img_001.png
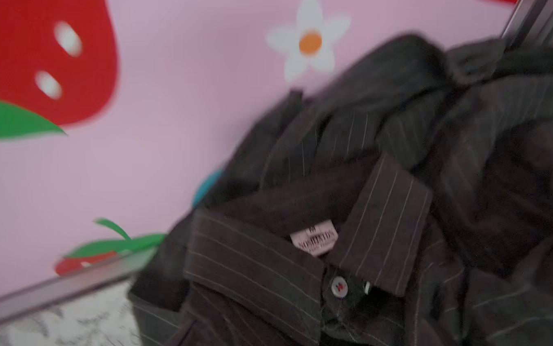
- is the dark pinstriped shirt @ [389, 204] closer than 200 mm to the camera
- Yes
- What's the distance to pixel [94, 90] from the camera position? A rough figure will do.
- 203 mm
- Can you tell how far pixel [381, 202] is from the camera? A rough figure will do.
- 170 mm
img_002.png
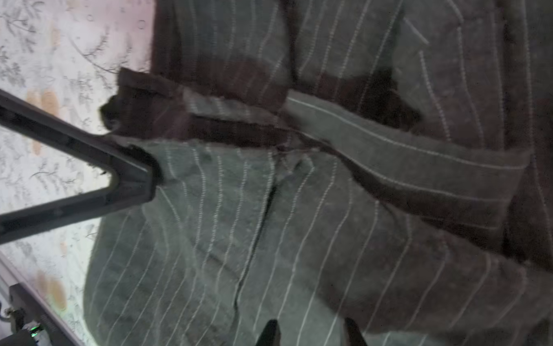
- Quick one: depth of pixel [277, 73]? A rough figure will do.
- 123 mm
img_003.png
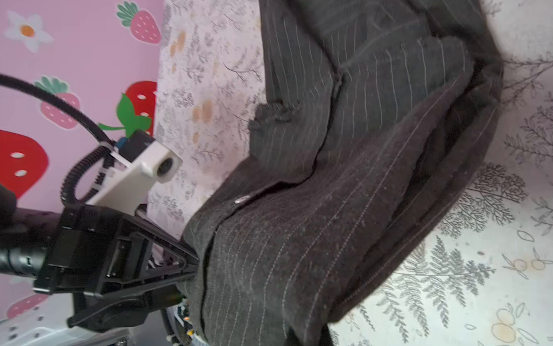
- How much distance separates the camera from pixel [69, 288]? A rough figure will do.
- 204 mm
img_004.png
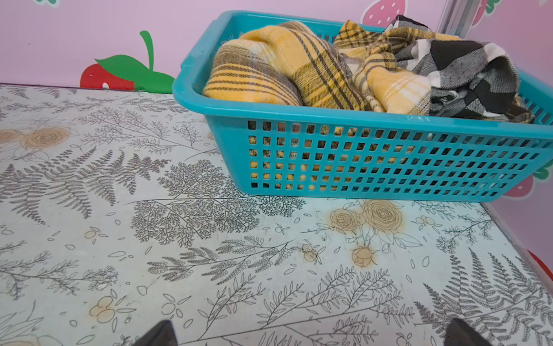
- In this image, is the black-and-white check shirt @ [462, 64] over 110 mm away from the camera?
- Yes
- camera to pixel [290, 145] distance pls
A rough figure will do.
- 217 mm
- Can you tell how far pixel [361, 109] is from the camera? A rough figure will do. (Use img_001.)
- 215 mm
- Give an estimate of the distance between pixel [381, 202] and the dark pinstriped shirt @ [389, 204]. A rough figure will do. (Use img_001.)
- 6 mm
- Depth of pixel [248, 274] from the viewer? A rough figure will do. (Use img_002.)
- 127 mm
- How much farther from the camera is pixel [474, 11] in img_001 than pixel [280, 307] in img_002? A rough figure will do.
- 99 mm
